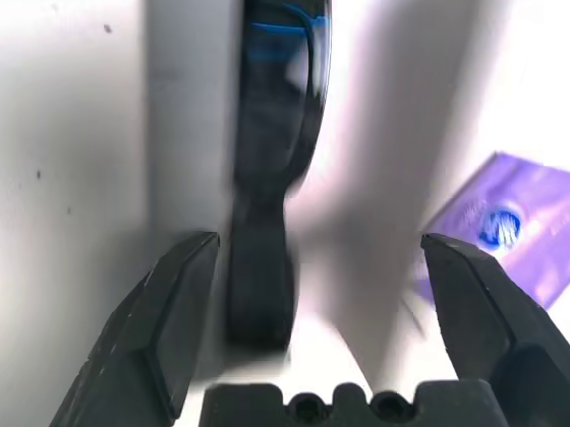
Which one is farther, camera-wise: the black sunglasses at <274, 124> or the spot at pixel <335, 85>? the spot at pixel <335, 85>
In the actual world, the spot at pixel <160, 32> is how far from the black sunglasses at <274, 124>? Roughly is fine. 0.04 meters
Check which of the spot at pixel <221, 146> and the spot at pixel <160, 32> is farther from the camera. the spot at pixel <221, 146>
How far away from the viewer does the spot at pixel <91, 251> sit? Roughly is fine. 0.14 meters
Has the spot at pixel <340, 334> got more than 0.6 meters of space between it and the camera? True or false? false
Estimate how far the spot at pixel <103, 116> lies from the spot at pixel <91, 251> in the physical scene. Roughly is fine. 0.05 meters
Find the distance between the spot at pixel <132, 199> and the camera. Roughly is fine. 0.14 meters
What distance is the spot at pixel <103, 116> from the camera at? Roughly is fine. 0.12 meters
